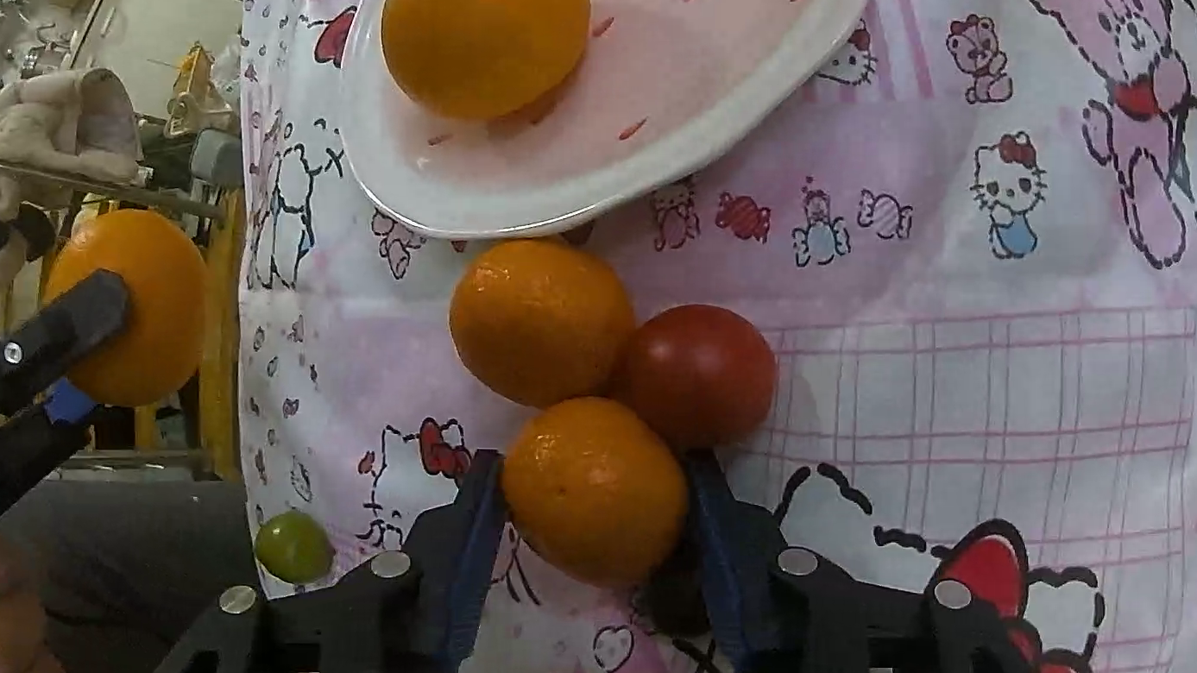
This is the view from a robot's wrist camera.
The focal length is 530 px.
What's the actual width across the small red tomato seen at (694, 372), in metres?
about 0.031 m

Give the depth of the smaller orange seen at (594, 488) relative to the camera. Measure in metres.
about 0.096 m

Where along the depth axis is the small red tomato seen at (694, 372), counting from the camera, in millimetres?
about 103 mm

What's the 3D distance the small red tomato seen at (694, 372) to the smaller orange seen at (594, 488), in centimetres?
about 3.0 cm

